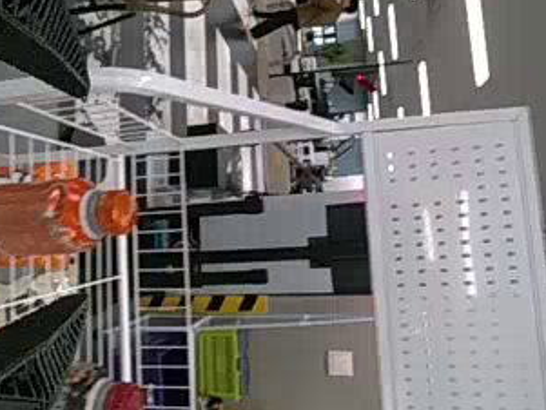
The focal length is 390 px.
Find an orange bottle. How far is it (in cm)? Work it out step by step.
Pixel: (48, 218)
Opposite edges: (52, 182), (57, 253)
Size in pixels = √((57 - 52)² + (253 - 182)²) = 71 px
Physical size ≈ 5.8 cm
Distance from the camera = focal length · physical size / size in pixels = 390 · 5.8 / 71 = 31.9 cm
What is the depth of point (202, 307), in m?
2.191
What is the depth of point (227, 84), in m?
4.634
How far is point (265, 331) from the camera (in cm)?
212.6
